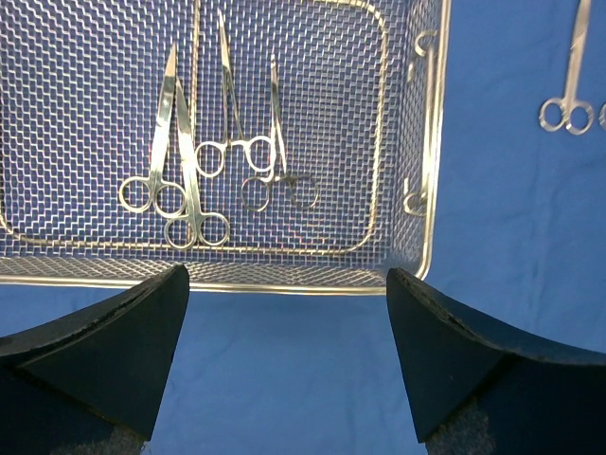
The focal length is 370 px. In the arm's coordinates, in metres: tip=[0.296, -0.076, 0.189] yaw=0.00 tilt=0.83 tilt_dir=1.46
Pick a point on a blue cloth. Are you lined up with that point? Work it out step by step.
Blue cloth: at (276, 373)
Spot straight below the gripper: (274, 238)
Gap right in the picture ≈ 0.002 m
Gap up in the picture ≈ -0.121 m
Picture right, in the arm's axes = (cos(yaw), sin(yaw)) = (cos(0.00), sin(0.00)) = (1.000, 0.000)
Picture up, in the arm's axes = (-sin(yaw), cos(yaw)) = (0.000, 1.000)
Move = gap right × picture right + gap up × picture up = 0.002 × (1.000, 0.000) + (-0.121) × (0.000, 1.000) = (0.002, -0.121) m
New position = tip + move = (0.296, -0.076) + (0.002, -0.121) = (0.298, -0.197) m
Length of the move = √(0.002² + (-0.121)²) = 0.121 m
Lined up (within 0.02 m)? 0.121 ≥ 0.02, so no
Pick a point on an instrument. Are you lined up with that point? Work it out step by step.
Instrument: at (569, 103)
Spot straight below the gripper: (274, 238)
Gap right in the picture ≈ 0.266 m
Gap up in the picture ≈ 0.123 m
Picture right, in the arm's axes = (cos(yaw), sin(yaw)) = (cos(0.00), sin(0.00)) = (1.000, 0.000)
Picture up, in the arm's axes = (-sin(yaw), cos(yaw)) = (0.000, 1.000)
Move = gap right × picture right + gap up × picture up = 0.266 × (1.000, 0.000) + 0.123 × (0.000, 1.000) = (0.266, 0.123) m
New position = tip + move = (0.296, -0.076) + (0.266, 0.123) = (0.562, 0.047) m
Length of the move = √(0.266² + 0.123²) = 0.293 m
Lined up (within 0.02 m)? 0.293 ≥ 0.02, so no
